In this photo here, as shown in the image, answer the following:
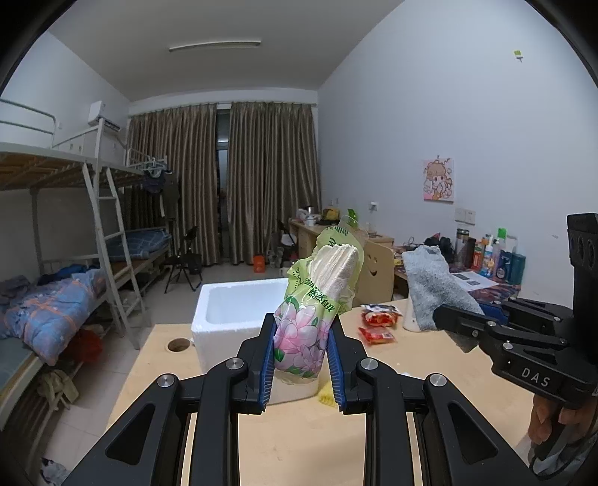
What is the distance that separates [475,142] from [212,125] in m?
3.555

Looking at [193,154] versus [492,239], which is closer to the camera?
[492,239]

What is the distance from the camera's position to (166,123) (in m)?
2.806

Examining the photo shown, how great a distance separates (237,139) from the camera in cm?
320.4

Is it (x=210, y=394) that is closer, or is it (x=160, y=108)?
(x=210, y=394)

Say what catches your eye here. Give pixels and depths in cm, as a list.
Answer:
- worktop [299,440]: 25.3 cm

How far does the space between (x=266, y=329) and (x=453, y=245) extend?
1.543 metres

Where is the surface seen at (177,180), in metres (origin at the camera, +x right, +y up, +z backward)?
(-1.932, 1.240, -3.077)

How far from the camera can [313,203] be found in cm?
370.9

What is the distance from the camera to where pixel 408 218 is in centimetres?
169.6

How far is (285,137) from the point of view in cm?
337.6

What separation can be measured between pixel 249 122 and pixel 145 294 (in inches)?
116.50

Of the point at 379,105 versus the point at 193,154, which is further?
the point at 193,154

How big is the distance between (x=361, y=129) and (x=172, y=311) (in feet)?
9.257

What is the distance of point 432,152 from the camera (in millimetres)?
1321

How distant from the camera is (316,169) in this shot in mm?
3603

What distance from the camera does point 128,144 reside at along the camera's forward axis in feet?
8.859

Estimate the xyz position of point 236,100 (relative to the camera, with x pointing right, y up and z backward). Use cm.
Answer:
(-107.6, 264.1, -304.2)
